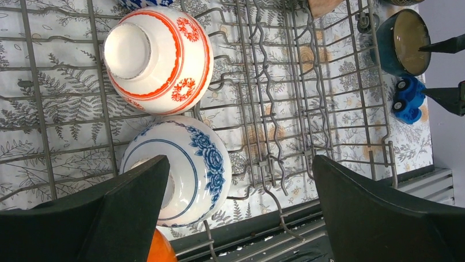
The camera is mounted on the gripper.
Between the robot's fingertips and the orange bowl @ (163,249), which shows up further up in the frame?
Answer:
The robot's fingertips.
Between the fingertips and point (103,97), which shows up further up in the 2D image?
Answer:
Point (103,97).
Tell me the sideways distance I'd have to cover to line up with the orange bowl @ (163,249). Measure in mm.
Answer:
72mm to the left.
